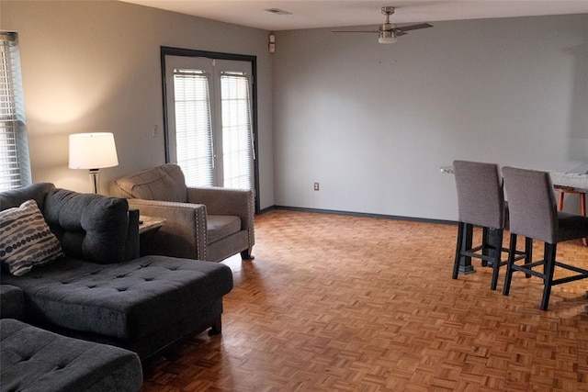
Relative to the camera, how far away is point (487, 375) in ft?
9.78

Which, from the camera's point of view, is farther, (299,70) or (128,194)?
(299,70)

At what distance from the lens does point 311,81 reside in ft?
22.9

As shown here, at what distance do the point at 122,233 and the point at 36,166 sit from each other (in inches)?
42.3

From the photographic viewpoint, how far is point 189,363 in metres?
3.17

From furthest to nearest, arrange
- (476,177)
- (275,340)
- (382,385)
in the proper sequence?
(476,177) → (275,340) → (382,385)

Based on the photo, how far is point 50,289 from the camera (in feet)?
9.87

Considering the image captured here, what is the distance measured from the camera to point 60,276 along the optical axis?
10.6 feet

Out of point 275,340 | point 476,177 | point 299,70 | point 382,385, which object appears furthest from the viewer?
point 299,70

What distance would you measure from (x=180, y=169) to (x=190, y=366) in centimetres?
244

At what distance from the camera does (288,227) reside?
645 cm

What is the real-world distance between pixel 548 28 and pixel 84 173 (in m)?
4.65

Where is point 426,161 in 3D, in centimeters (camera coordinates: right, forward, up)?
(150, 654, 40)

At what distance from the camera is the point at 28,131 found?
4031mm

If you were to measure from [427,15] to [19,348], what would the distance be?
4.83m

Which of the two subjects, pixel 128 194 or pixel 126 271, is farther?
pixel 128 194

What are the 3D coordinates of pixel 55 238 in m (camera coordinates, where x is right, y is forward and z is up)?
(-1.45, 3.51, -0.26)

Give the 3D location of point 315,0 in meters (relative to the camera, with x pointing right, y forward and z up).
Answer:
(0.18, 4.85, 1.65)

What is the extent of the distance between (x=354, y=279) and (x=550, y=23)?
3.41 metres

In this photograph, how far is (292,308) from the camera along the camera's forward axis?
3957 mm

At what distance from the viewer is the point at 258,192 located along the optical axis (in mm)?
7055

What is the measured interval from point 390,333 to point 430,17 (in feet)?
12.3

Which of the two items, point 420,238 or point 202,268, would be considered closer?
point 202,268
